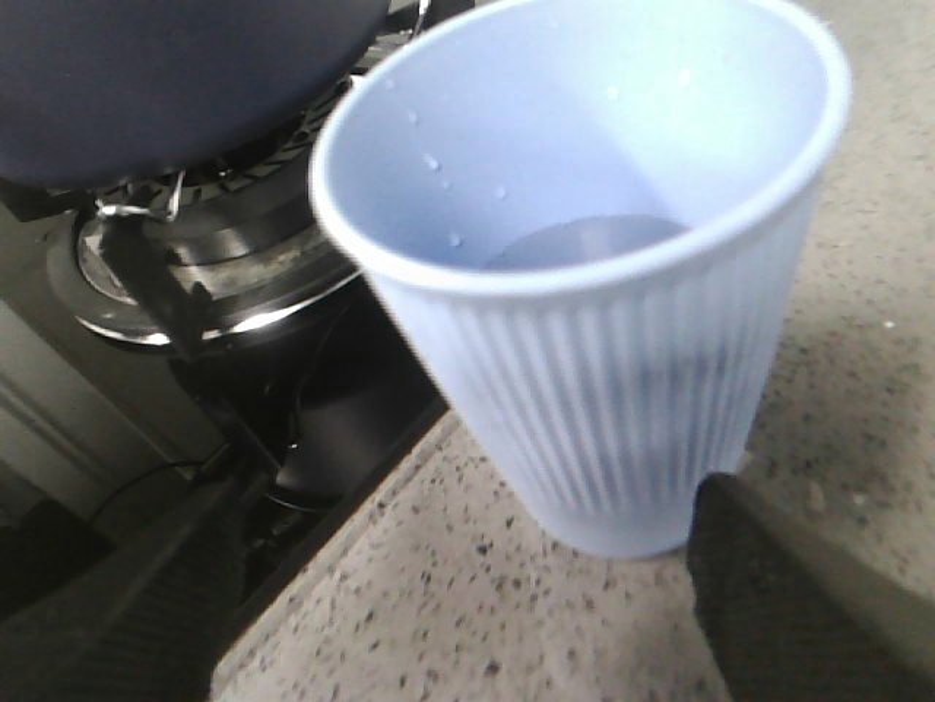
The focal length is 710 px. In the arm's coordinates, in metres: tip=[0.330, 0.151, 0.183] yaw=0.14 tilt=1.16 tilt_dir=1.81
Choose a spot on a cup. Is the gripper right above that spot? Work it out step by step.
Cup: pixel (570, 186)
Going straight down, the gripper lands at: (542, 669)
Error right in the image ≈ 0.026 m
Error up in the image ≈ 0.076 m
Image right, in the arm's axes = (cos(yaw), sin(yaw)) = (cos(0.14), sin(0.14)) = (0.990, 0.140)
Image up, in the arm's axes = (-sin(yaw), cos(yaw)) = (-0.140, 0.990)
Move = error right × image right + error up × image up = 0.026 × (0.990, 0.140) + 0.076 × (-0.140, 0.990) = (0.015, 0.079) m
Goal = tip + move = (0.330, 0.151) + (0.015, 0.079) = (0.345, 0.230) m
Distance to move = √(0.015² + 0.079²) = 0.080 m
Lined up (within 0.02 m)? 0.080 ≥ 0.02, so no
